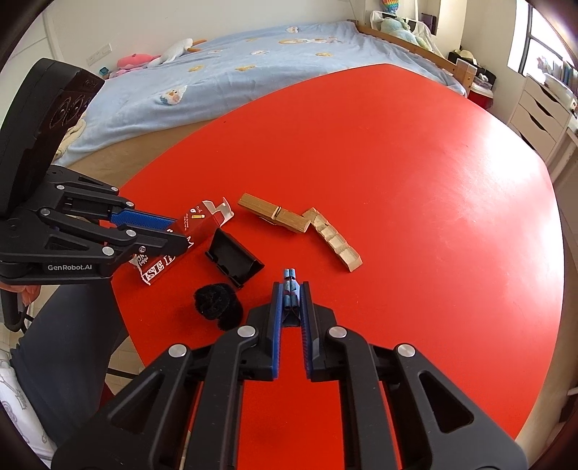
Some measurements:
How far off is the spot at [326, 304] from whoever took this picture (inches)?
Its depth is about 6 inches.
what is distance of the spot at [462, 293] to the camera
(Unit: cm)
I'd say 13 centimetres.
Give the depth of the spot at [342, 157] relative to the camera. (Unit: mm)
About 215 millimetres.
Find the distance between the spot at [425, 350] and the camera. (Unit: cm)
About 12 centimetres.
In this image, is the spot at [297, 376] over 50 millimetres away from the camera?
Yep.
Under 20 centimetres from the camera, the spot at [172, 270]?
Yep.
